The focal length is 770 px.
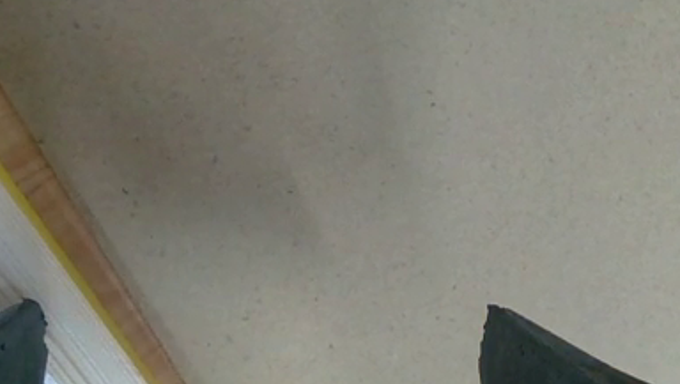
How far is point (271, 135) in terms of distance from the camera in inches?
6.62

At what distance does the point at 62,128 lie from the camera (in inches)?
5.99

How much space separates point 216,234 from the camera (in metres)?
0.173

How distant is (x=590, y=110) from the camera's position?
0.195 metres

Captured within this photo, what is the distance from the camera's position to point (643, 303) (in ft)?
0.741

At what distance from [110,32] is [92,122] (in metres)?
0.019

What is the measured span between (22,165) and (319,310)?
0.079m

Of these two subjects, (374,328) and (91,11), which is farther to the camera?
(374,328)

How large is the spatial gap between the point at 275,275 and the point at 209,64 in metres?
0.054

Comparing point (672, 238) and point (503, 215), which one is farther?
point (672, 238)

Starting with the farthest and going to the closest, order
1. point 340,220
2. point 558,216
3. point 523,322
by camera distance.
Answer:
1. point 558,216
2. point 340,220
3. point 523,322

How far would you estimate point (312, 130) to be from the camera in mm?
171

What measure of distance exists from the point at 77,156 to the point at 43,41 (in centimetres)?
2.4

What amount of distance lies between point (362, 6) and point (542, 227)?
3.09 inches

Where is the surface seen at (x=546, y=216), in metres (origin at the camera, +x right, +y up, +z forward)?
(0.052, -0.007, 0.203)

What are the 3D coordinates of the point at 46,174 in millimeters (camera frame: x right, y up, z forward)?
(-61, 4, 155)

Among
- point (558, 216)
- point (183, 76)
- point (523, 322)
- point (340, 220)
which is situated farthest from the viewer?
point (558, 216)

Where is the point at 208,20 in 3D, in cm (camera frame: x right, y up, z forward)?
(-2.7, 3.4, 15.4)

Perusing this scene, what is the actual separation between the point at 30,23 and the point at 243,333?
8.7 centimetres

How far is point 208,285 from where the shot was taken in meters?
0.177

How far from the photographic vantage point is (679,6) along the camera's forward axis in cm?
19.2

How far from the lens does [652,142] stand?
205mm

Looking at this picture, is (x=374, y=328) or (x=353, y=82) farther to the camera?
(x=374, y=328)
